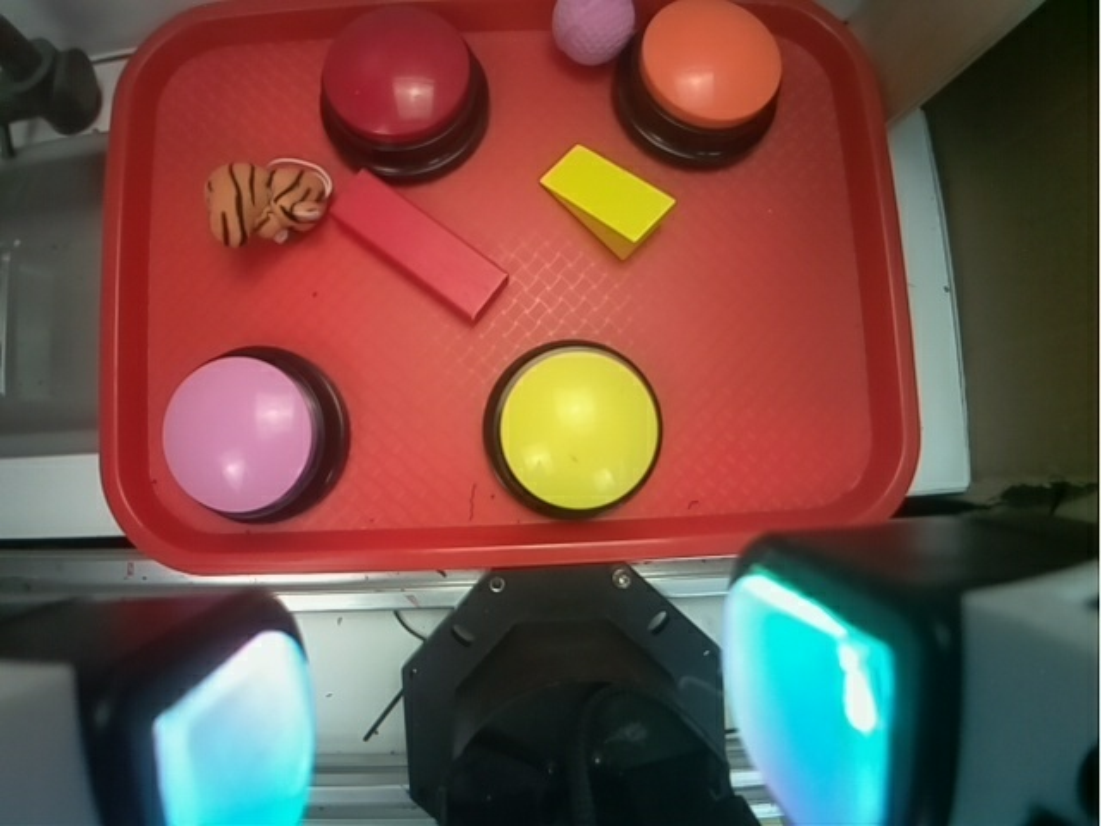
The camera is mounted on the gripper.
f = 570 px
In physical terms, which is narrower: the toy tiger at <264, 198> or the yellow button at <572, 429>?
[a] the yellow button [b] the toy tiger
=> b
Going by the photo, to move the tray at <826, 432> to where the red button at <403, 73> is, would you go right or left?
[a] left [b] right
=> a
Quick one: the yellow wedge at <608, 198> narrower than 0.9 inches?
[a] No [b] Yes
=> a
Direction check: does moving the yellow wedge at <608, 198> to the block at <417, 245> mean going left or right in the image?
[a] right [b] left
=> b
